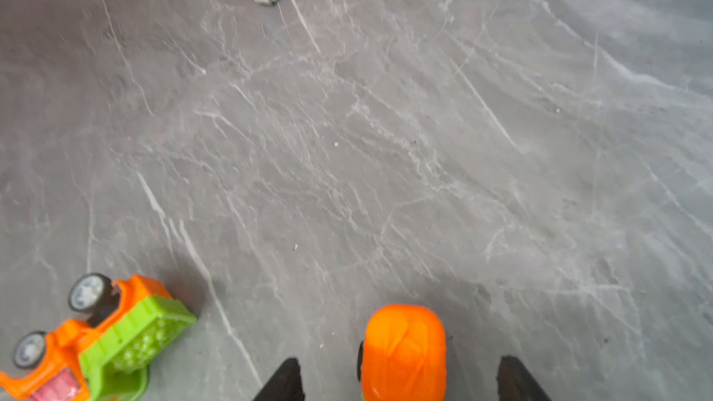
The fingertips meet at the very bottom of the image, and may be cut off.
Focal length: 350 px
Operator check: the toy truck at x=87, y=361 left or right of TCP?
left
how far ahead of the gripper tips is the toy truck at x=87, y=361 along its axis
1.6 cm
